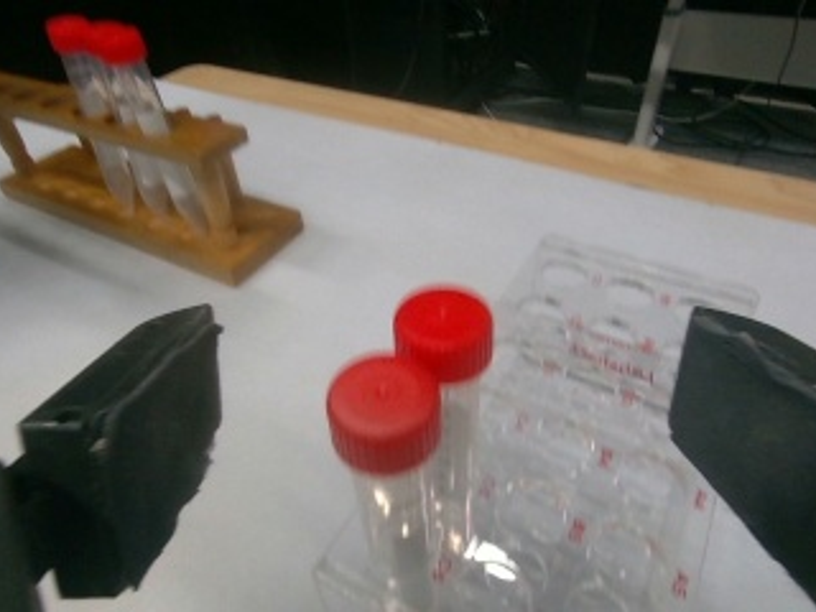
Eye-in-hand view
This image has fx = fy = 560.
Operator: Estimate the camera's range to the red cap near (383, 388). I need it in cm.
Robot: I'd estimate 10.1 centimetres.
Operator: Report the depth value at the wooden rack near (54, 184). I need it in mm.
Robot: The depth is 406 millimetres.
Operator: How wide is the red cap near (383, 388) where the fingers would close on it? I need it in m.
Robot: Just about 0.020 metres.
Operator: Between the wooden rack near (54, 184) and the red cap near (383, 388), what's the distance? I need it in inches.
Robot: 15.9 inches or so.
